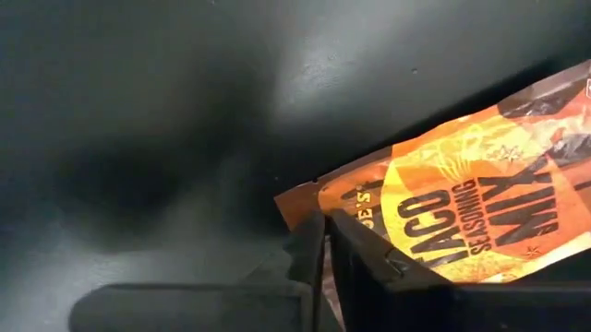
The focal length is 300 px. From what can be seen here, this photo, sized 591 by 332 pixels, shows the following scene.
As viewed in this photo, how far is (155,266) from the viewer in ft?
0.31

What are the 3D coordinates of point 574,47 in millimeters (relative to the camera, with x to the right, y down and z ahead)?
(86, -38, 92)

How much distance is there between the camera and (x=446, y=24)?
84mm

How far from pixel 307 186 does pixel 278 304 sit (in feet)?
0.20

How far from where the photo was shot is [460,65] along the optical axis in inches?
3.47

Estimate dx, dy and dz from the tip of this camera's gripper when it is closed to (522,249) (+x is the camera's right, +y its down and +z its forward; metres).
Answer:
(0.075, 0.012, 0.003)

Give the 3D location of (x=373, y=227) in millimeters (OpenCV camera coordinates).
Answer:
(26, 20, 103)

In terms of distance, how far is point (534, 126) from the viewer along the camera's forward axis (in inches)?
3.80

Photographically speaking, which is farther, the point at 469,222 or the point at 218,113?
the point at 469,222

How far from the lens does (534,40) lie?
8.9 centimetres

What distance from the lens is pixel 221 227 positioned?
9.5cm

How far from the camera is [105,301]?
0.03 meters

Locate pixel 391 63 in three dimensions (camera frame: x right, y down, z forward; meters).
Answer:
(0.026, -0.030, 0.085)

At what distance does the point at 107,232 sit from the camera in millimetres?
91

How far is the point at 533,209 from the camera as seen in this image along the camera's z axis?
0.11 meters

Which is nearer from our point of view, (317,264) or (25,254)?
(317,264)

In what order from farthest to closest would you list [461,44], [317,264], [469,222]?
[469,222] > [461,44] > [317,264]

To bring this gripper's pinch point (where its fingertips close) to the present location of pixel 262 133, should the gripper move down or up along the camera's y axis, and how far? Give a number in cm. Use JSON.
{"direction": "up", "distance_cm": 2.9}

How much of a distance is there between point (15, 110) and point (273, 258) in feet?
0.25

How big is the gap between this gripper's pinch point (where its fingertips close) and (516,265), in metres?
0.08

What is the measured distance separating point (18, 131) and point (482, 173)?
138mm

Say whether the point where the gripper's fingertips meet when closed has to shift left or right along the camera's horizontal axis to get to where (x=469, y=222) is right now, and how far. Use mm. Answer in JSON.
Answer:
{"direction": "right", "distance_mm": 51}

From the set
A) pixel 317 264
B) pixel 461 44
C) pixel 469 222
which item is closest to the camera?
pixel 317 264

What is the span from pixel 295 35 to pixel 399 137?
4.4 cm

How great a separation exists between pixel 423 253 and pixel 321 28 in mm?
84

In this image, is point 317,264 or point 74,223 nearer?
point 317,264
